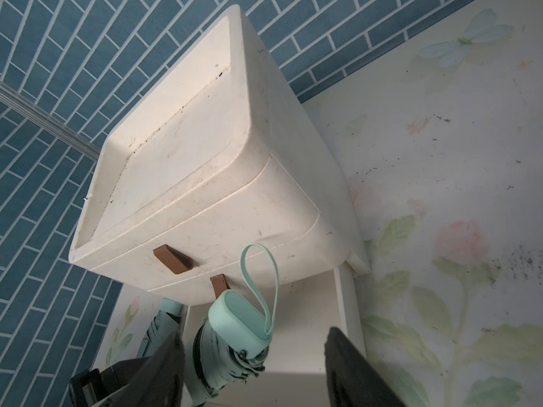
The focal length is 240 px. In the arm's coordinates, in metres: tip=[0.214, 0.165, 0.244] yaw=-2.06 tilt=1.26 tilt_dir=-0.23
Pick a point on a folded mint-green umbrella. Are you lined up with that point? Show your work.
Folded mint-green umbrella: pixel (235, 328)
Going straight down, the gripper lands at: (396, 389)
Gap right in the picture ≈ -0.071 m
Gap up in the picture ≈ 0.030 m
Picture right, in the arm's axes = (cos(yaw), sin(yaw)) = (cos(-2.06), sin(-2.06)) = (-0.470, -0.883)
Picture up, in the arm's axes = (-sin(yaw), cos(yaw)) = (0.883, -0.470)
Move = gap right × picture right + gap up × picture up = -0.071 × (-0.470, -0.883) + 0.030 × (0.883, -0.470) = (0.060, 0.049) m
Target = tip + move = (0.214, 0.165) + (0.060, 0.049) = (0.274, 0.214) m
Length of the move = √(0.060² + 0.049²) = 0.077 m
Lined up (within 0.02 m)? 0.077 ≥ 0.02, so no
